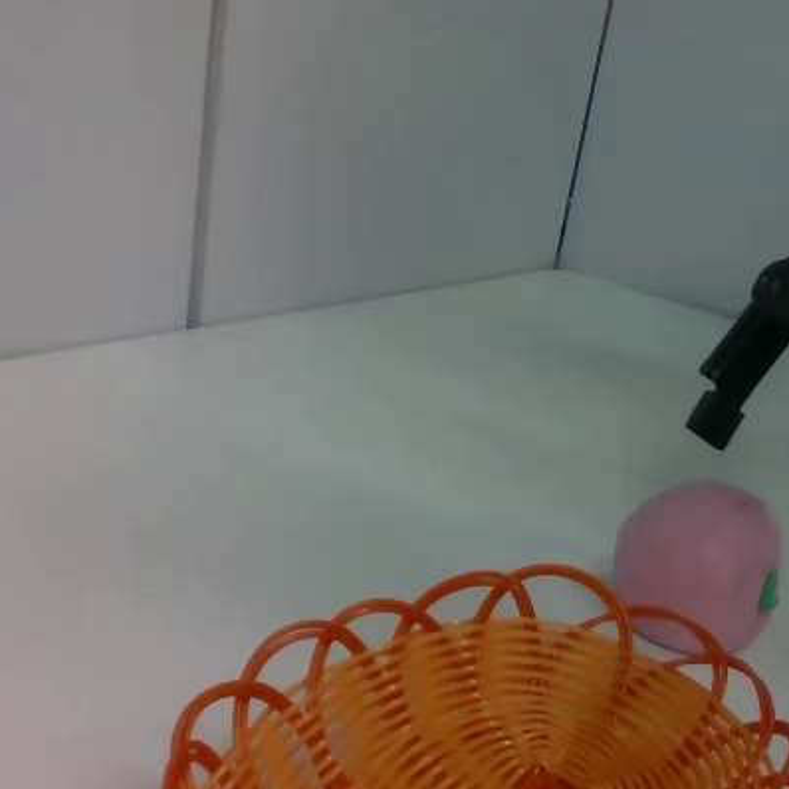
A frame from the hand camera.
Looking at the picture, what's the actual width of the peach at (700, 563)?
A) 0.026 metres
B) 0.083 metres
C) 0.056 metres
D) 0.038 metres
C
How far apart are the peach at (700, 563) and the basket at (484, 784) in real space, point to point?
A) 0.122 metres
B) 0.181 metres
A
